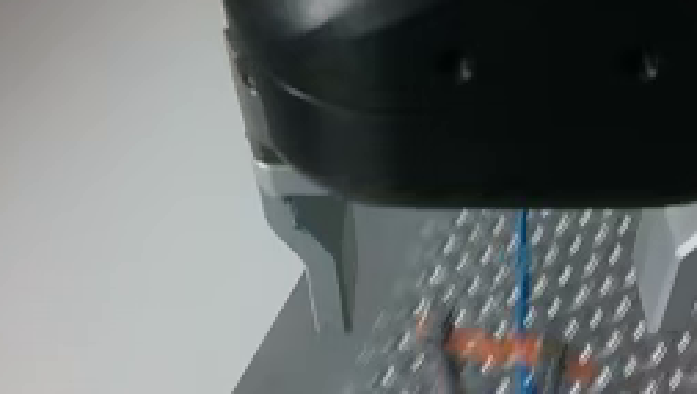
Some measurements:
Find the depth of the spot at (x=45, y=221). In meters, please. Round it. 0.48 m.
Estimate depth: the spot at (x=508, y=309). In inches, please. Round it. The spot at (x=508, y=309) sits about 15 in away.
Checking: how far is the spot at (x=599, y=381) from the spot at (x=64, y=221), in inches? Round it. Around 12 in.
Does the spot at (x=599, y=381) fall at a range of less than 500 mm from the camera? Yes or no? Yes.
